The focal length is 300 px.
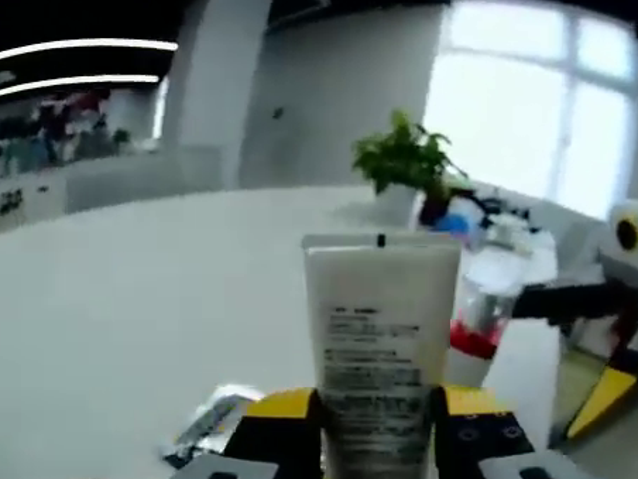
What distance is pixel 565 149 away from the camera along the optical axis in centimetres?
152.2

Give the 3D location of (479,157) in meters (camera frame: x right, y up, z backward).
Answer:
(1.175, 0.639, -1.962)

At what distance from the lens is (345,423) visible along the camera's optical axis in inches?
3.73

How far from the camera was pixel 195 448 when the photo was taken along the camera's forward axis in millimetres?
182

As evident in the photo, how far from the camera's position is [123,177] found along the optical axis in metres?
1.008

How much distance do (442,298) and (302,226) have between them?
2.362ft

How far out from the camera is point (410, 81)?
7.114 feet

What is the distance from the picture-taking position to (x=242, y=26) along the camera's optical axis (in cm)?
216.1

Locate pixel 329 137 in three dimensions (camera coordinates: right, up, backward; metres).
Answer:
(0.079, 0.956, -2.717)

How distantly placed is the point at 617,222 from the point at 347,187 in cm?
151.5

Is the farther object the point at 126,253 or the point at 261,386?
the point at 126,253

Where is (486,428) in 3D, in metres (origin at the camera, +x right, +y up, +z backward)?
(0.045, -0.053, -0.062)

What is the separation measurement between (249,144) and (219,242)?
9.985 feet

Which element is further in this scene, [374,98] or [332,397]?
[374,98]

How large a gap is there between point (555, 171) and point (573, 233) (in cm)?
47.0

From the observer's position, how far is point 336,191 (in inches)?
56.93

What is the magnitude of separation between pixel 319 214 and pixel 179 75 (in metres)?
2.255

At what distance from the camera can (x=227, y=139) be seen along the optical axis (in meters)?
2.636

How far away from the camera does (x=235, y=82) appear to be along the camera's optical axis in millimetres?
2415

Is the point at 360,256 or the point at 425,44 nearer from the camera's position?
the point at 360,256

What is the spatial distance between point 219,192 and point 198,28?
6.316ft

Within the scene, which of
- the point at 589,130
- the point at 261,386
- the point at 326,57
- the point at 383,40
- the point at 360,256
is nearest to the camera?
the point at 360,256

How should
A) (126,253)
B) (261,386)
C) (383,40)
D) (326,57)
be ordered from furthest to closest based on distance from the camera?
(326,57) > (383,40) > (126,253) > (261,386)
